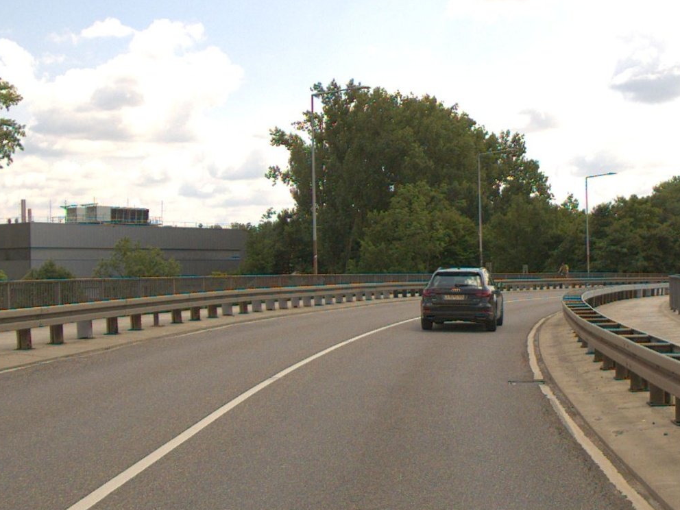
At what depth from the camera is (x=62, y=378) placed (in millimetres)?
15180

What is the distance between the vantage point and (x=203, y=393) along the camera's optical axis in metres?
13.1

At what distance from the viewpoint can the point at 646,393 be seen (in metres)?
12.2

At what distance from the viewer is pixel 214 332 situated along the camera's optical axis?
2417cm

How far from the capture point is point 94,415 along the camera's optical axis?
37.0ft

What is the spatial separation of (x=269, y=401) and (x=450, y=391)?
8.04ft

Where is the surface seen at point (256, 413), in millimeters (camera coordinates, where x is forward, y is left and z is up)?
(11411, 858, -1557)

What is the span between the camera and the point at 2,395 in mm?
13012

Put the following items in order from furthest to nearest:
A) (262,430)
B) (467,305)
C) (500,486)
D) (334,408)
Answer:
1. (467,305)
2. (334,408)
3. (262,430)
4. (500,486)

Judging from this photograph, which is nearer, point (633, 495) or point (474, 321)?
point (633, 495)

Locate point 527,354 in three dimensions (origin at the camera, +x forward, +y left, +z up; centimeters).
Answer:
(1897, -324, -165)

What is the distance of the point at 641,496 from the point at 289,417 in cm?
462

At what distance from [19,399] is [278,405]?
2934mm

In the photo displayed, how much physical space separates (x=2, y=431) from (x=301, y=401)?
3.57 m

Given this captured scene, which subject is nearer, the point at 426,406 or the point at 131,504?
the point at 131,504

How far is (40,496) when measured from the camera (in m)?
7.23

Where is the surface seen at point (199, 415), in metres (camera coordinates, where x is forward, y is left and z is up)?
(11.26, 1.42, -1.54)

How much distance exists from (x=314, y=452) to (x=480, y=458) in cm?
137

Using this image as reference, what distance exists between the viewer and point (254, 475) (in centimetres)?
820

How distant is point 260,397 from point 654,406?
446cm

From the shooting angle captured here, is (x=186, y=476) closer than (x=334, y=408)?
Yes

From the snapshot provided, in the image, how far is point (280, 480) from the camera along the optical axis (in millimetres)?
7928

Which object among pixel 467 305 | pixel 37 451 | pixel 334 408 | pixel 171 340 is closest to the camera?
pixel 37 451
